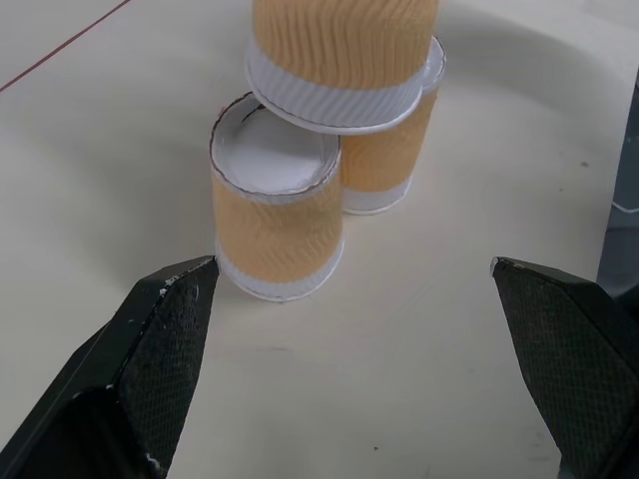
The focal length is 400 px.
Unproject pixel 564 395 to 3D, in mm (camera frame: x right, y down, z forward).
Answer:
(45, 29, 72)

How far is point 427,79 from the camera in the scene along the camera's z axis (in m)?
0.179

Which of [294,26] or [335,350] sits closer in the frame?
[294,26]

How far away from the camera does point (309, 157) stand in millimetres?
156

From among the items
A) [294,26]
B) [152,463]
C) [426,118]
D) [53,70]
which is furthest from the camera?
[53,70]

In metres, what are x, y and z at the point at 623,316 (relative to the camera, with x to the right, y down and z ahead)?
(0.052, 0.013, 0.066)

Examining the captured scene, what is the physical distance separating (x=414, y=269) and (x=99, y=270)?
0.175 m

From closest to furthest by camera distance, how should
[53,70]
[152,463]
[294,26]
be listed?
[152,463] → [294,26] → [53,70]

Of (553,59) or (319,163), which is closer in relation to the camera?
(319,163)

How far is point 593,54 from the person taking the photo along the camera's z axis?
34.0 cm

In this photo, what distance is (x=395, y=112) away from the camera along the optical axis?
0.495 ft

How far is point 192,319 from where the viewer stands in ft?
0.271

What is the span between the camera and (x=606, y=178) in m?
0.274

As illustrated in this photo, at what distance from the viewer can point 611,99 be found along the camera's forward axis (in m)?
0.313

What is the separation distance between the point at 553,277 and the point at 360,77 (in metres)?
0.091

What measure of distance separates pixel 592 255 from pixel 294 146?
0.671 ft

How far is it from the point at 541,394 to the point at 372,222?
0.549 ft

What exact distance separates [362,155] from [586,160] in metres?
0.187

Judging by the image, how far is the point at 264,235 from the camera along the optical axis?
165 mm

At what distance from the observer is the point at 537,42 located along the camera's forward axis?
341mm

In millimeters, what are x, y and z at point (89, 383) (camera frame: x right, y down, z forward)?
(-33, 21, 56)

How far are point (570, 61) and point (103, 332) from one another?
40.4 centimetres

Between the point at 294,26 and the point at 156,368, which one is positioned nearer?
the point at 156,368
